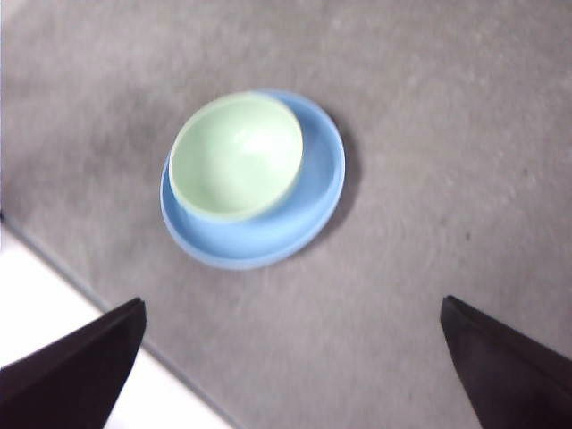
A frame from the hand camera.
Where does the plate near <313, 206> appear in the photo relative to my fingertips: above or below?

above

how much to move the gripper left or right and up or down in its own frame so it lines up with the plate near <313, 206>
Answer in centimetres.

right 2.0, down 6.6

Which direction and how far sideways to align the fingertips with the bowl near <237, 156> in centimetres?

left 6.0

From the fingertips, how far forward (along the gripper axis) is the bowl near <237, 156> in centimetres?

32.2

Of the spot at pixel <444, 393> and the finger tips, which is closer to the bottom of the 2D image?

the spot at pixel <444, 393>

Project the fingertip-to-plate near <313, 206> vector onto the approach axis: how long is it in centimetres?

27.1

